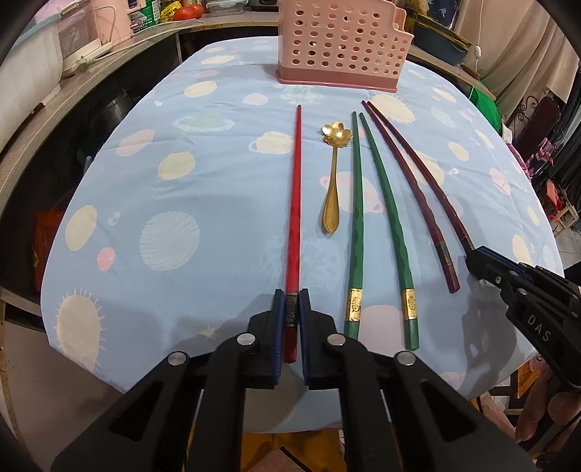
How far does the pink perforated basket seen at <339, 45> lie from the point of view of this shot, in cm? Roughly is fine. 20
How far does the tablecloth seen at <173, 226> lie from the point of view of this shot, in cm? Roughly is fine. 14
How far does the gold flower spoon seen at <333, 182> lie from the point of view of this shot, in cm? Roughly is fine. 17
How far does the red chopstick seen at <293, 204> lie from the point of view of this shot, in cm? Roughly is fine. 16
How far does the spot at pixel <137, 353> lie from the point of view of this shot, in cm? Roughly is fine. 10
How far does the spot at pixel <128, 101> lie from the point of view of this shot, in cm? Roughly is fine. 40
